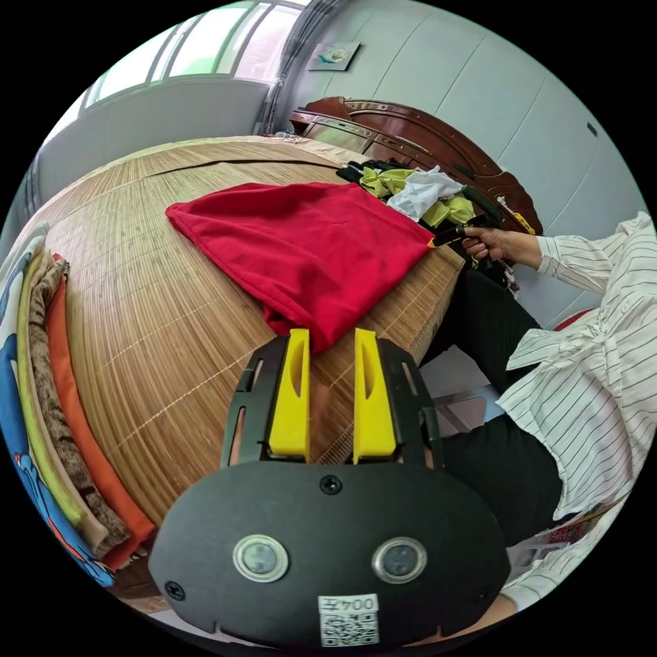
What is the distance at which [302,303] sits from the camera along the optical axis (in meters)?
0.23

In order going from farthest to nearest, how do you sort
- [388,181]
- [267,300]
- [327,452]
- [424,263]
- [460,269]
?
1. [388,181]
2. [460,269]
3. [424,263]
4. [267,300]
5. [327,452]

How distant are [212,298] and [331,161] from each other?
147.4 centimetres

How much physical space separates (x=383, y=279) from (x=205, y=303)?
27.8 centimetres

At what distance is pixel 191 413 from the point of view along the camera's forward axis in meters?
0.14

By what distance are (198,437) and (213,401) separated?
3.7 centimetres

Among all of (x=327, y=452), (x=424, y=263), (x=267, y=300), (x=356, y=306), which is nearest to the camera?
(x=327, y=452)

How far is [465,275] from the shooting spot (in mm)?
653

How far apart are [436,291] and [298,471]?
1.541 ft

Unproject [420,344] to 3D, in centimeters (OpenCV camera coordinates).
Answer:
(14.8, 1.7, 29.8)

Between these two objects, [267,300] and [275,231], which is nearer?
[267,300]

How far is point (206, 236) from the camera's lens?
0.24 m

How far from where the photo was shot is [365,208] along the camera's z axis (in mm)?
559

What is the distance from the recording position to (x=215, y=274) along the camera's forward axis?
9.14 inches

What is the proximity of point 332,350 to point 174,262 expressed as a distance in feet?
0.87

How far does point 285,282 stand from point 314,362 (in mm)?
111

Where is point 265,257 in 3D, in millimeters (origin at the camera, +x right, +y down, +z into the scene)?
(-94, -110, 256)

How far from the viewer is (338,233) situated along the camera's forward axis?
1.277 feet

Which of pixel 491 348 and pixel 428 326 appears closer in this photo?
pixel 428 326

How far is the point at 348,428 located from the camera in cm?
18.3

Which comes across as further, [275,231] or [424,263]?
[424,263]

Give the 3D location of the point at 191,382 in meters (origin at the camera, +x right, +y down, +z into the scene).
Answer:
(-0.133, 0.046, 0.154)

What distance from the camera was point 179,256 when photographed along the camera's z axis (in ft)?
0.75
